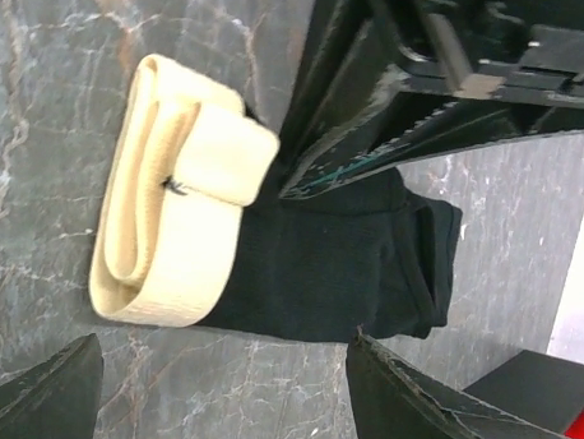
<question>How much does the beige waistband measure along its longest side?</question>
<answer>Roughly 2.9 inches.</answer>
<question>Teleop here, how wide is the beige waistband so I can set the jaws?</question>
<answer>Roughly 1.5 inches.</answer>
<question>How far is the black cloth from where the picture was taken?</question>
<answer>Roughly 9.7 inches.</answer>
